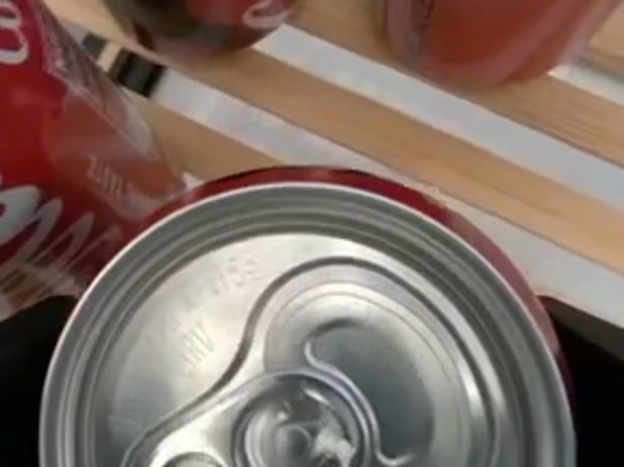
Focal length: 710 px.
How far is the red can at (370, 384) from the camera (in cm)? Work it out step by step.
Actual span ≈ 5.3 cm
Edges: (44, 384), (570, 384)
Span in pixels = 570 − 44 = 526 px
Depth = focal length × actual span ÷ span in pixels = 710 × 5.3 ÷ 526 = 7.2 cm
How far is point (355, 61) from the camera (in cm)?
20.8
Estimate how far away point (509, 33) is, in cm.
15.5
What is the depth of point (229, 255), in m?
0.074
